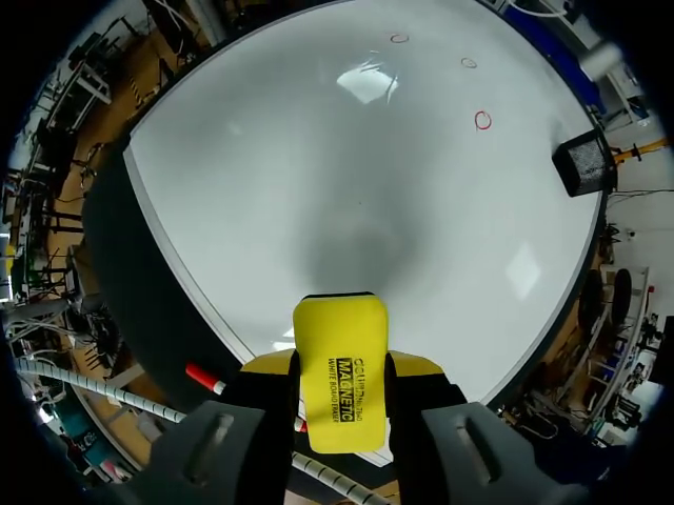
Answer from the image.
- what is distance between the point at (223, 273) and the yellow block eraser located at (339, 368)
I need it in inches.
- roughly 5.4 inches
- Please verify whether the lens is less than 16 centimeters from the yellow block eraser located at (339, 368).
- yep
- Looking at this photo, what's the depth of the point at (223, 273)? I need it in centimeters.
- Maybe 17.7 centimeters.
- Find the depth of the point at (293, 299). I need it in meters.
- 0.180 meters.
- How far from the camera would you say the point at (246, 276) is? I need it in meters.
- It's 0.178 meters away.
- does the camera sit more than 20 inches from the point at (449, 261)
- nope
